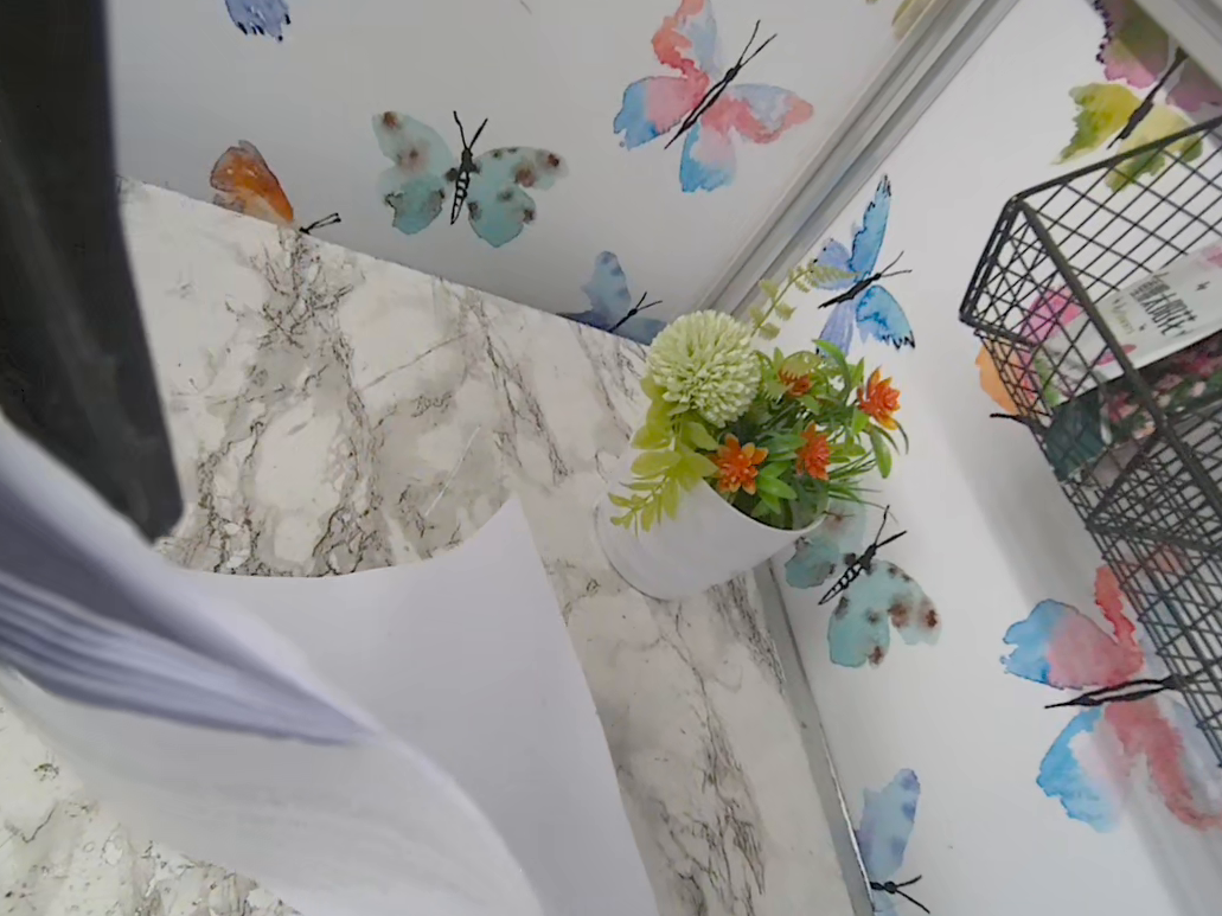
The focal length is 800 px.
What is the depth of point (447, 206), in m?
0.646
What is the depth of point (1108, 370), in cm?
30.2
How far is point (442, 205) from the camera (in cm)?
64.6
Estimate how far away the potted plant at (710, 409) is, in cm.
44.9
